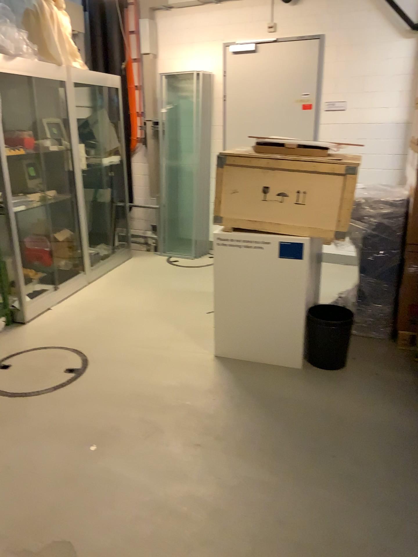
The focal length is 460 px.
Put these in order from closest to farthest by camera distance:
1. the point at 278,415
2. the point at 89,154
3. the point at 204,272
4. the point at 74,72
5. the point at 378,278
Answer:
the point at 278,415
the point at 378,278
the point at 74,72
the point at 89,154
the point at 204,272

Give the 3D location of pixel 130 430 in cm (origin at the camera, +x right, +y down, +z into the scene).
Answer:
(-40, 83, 242)

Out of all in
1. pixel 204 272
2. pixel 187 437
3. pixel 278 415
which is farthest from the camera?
pixel 204 272

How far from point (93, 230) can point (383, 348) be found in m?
3.14

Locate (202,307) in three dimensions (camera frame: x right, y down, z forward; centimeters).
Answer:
(-5, 30, 402)

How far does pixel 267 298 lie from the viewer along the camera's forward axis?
2.94m

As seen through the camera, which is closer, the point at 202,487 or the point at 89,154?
the point at 202,487

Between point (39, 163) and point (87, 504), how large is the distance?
3.18 m

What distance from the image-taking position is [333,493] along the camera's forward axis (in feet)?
6.52

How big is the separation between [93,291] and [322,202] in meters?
2.51

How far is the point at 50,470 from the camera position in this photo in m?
2.16

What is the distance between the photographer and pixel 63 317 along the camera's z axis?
12.6ft

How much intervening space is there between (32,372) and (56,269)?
4.66ft

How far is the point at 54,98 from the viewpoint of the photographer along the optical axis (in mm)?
4352

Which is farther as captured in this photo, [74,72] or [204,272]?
[204,272]

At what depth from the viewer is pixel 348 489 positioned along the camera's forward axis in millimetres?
2008

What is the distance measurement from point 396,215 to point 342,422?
1470mm

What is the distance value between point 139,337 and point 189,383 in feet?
2.52

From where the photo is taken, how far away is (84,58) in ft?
14.5

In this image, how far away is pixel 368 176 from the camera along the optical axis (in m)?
4.86

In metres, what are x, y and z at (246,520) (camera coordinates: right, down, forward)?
(0.15, 1.00, 1.87)

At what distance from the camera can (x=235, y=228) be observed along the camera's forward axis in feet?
9.55

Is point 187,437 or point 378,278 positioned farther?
point 378,278
